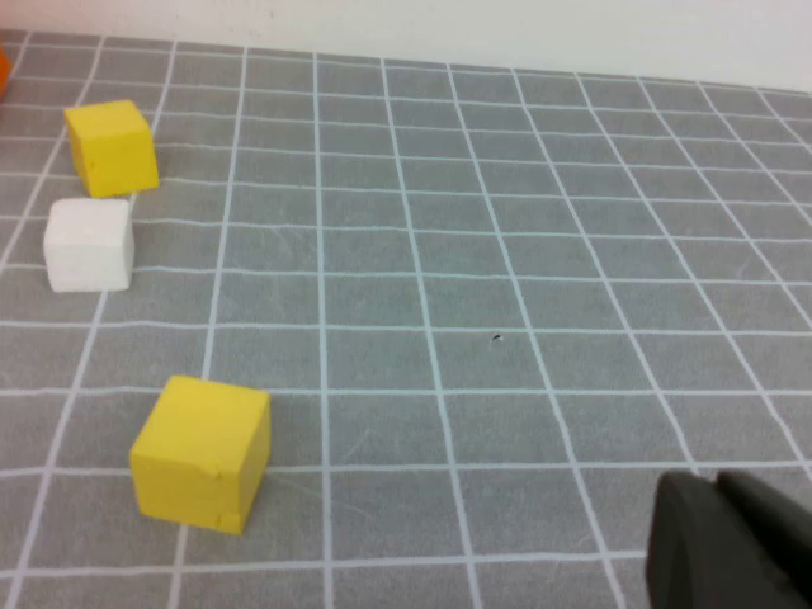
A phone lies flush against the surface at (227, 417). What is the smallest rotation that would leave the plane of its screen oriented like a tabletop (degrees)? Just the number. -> 0
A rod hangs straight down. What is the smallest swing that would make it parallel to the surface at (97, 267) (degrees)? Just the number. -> 4
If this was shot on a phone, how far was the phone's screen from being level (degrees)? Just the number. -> 49
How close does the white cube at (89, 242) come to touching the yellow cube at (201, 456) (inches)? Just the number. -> 3.7
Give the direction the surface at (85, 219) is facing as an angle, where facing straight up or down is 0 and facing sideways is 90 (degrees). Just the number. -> 3
